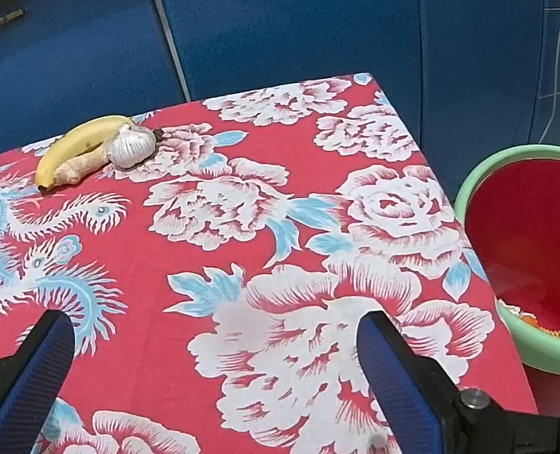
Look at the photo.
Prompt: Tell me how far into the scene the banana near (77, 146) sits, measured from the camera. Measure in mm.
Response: It's about 445 millimetres away.

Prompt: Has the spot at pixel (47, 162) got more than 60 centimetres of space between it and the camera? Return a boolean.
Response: false

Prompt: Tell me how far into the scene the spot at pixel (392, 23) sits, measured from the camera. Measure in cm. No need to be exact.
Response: It's 68 centimetres away.

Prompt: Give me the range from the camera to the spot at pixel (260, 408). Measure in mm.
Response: It's roughly 216 millimetres from the lens.

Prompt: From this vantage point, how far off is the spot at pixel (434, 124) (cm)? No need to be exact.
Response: Maybe 86 centimetres.

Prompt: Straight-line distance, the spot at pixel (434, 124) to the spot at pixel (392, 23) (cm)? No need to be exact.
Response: Estimated: 26 centimetres.

